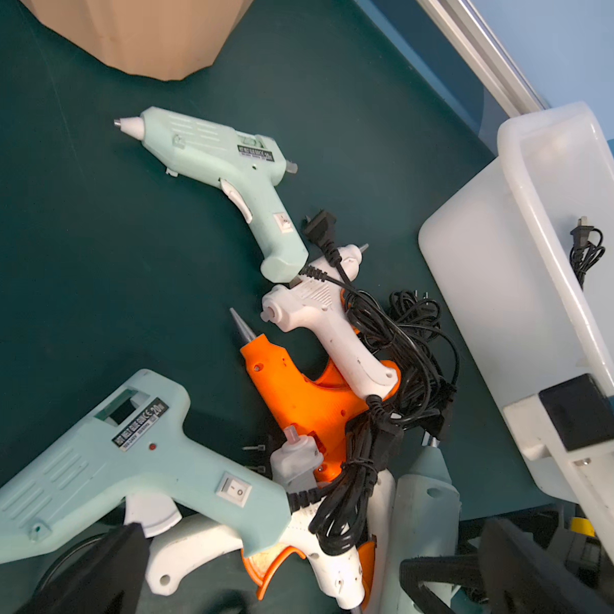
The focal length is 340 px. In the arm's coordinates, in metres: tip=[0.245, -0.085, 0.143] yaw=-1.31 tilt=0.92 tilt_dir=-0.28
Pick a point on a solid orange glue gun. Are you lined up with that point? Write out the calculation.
Solid orange glue gun: pixel (300, 393)
Where the gripper would land if lowered straight down: (216, 491)
Offset right in the picture ≈ 0.057 m
Offset up in the picture ≈ 0.048 m
Picture right, in the arm's axes = (cos(yaw), sin(yaw)) = (cos(-1.31), sin(-1.31)) = (0.258, -0.966)
Picture up, in the arm's axes = (-sin(yaw), cos(yaw)) = (0.966, 0.258)
Move = offset right * picture right + offset up * picture up = 0.057 * (0.258, -0.966) + 0.048 * (0.966, 0.258) = (0.061, -0.043) m
New position = tip + move = (0.245, -0.085) + (0.061, -0.043) = (0.306, -0.128) m
Distance to move = sqrt(0.061^2 + (-0.043)^2) = 0.075 m
Lined up (within 0.02 m)? 0.075 >= 0.02, so no
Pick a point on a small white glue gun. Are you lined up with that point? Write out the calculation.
Small white glue gun: pixel (332, 324)
Where the gripper would land if lowered straight down: (216, 491)
Offset right in the picture ≈ 0.075 m
Offset up in the picture ≈ 0.092 m
Picture right, in the arm's axes = (cos(yaw), sin(yaw)) = (cos(-1.31), sin(-1.31)) = (0.258, -0.966)
Picture up, in the arm's axes = (-sin(yaw), cos(yaw)) = (0.966, 0.258)
Move = offset right * picture right + offset up * picture up = 0.075 * (0.258, -0.966) + 0.092 * (0.966, 0.258) = (0.108, -0.049) m
New position = tip + move = (0.245, -0.085) + (0.108, -0.049) = (0.353, -0.134) m
Distance to move = sqrt(0.108^2 + (-0.049)^2) = 0.119 m
Lined up (within 0.02 m)? 0.119 >= 0.02, so no
